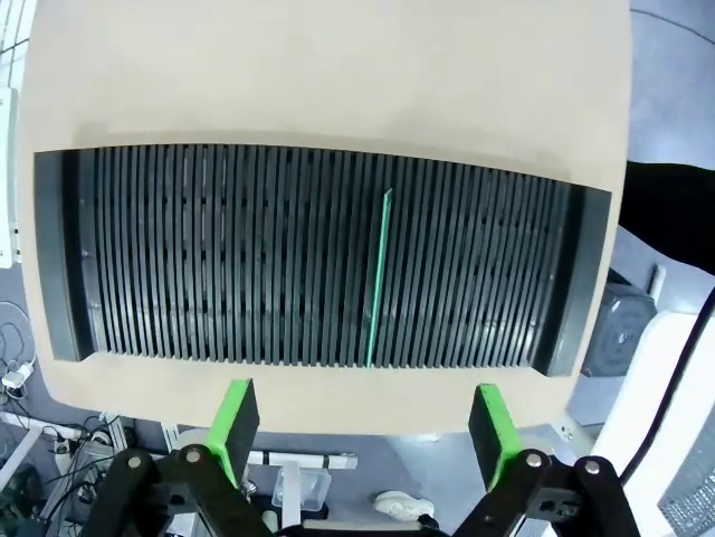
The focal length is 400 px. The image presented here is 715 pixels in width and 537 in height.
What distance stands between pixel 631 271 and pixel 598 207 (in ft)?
4.783

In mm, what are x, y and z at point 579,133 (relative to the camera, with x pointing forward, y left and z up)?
(322, -212, 138)

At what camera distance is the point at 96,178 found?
266 millimetres

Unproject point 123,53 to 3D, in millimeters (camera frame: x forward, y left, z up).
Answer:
(256, 195, 189)

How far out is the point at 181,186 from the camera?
278 millimetres

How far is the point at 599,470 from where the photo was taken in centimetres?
8.3

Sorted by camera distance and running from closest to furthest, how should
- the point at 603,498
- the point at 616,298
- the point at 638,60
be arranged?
the point at 603,498, the point at 616,298, the point at 638,60

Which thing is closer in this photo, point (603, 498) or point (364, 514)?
point (603, 498)

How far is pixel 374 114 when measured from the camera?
11.80 inches

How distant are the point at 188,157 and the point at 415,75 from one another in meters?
0.190

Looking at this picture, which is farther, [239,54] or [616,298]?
[616,298]

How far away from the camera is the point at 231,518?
73mm

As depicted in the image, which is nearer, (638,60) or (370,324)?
(370,324)

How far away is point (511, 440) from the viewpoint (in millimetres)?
99

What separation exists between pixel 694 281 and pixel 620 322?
102.1 centimetres

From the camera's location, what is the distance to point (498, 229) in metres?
0.316

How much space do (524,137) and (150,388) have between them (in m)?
0.420

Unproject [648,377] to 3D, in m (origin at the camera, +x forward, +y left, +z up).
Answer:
(0.437, -0.405, -0.136)

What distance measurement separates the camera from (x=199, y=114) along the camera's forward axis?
0.283 metres

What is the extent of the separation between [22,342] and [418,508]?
1.810 meters

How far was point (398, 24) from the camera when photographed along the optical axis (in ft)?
0.912

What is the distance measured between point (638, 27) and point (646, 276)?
1.064m

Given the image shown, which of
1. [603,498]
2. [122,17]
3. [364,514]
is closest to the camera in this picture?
[603,498]
